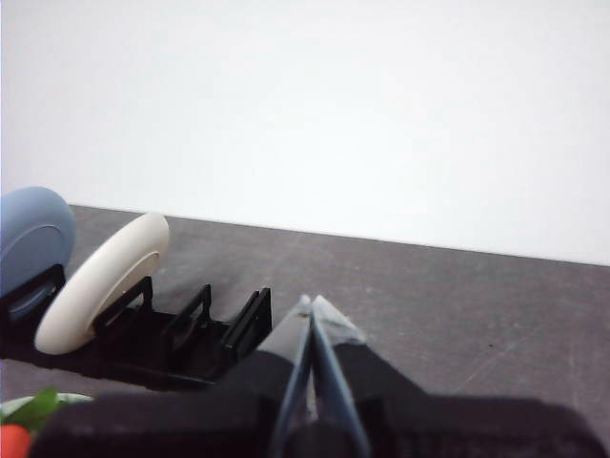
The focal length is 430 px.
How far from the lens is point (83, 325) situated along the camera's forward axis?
0.45 metres

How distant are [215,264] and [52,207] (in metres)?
0.27

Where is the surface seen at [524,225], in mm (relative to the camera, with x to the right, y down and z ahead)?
(371, -3, 756)

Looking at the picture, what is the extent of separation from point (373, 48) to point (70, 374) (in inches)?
24.94

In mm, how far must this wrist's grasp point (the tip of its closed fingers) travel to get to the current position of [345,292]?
532

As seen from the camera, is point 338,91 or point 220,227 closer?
point 338,91

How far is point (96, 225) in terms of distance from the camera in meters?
0.88

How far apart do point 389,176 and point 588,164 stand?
1.040ft

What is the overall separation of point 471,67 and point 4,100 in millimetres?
928

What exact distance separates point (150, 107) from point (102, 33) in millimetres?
152

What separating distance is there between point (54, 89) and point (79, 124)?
0.08 metres

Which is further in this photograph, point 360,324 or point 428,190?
point 428,190

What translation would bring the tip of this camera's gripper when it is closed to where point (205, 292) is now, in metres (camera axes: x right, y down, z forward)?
(-0.131, 0.053, 0.391)

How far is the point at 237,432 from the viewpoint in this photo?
5.3 cm

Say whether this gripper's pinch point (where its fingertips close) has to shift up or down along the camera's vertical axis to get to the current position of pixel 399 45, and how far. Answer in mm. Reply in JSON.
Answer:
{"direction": "up", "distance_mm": 320}

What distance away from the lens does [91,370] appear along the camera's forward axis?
489 mm

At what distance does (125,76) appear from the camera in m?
0.83

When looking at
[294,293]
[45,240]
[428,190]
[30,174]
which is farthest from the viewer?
[30,174]

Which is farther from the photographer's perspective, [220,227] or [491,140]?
[220,227]

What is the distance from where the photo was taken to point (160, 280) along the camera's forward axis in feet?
2.26

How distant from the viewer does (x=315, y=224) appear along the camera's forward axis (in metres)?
0.85

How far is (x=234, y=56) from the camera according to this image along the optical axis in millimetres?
765

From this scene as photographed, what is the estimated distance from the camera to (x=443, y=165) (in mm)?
751

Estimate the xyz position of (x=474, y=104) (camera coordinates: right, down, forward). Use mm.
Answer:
(263, -200, 702)

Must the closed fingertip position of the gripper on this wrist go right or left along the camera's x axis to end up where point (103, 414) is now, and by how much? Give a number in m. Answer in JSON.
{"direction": "left", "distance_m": 0.026}

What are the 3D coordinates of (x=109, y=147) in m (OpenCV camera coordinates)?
(-0.423, -0.167, 0.897)

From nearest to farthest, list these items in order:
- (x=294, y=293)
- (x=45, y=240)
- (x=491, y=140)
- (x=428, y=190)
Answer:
(x=45, y=240), (x=294, y=293), (x=491, y=140), (x=428, y=190)
